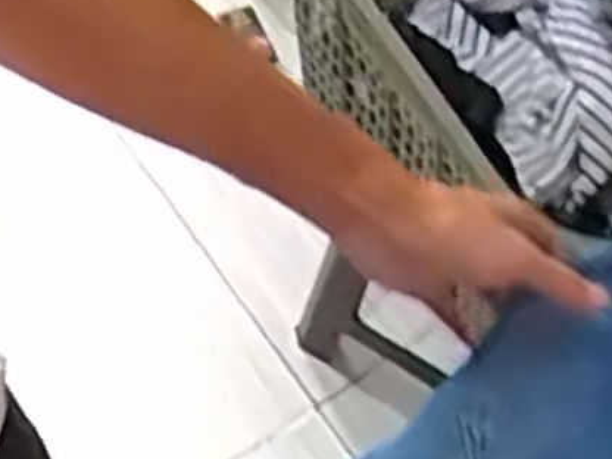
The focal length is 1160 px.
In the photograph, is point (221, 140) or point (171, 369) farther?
point (171, 369)

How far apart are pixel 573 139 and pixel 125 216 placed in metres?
0.725

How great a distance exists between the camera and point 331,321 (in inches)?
56.40

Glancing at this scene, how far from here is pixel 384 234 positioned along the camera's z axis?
0.543 m

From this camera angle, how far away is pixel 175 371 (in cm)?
142.7

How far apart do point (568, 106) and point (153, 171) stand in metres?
0.706

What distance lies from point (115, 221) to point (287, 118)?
3.339ft

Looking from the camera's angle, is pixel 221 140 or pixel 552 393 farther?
pixel 552 393

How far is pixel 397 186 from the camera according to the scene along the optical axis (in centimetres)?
53.7

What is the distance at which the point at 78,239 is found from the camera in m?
1.506

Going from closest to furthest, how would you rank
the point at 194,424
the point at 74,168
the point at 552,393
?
1. the point at 552,393
2. the point at 194,424
3. the point at 74,168

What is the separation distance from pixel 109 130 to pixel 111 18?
1.090 m

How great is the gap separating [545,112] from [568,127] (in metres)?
0.023

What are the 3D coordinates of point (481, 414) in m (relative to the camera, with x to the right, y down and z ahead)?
(0.084, 0.088, 0.560)

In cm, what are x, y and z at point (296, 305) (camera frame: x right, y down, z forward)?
(-1.2, 9.4, 145.6)

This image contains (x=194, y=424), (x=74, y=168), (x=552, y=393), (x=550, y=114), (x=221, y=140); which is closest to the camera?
(x=221, y=140)

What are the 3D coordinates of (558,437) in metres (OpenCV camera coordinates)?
(0.121, 0.099, 0.562)

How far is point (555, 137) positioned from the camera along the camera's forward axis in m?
0.963

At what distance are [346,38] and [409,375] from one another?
638mm

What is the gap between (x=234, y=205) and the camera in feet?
4.880

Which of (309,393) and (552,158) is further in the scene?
(309,393)

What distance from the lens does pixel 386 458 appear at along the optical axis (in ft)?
1.838

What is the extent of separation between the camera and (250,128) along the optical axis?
1.694ft
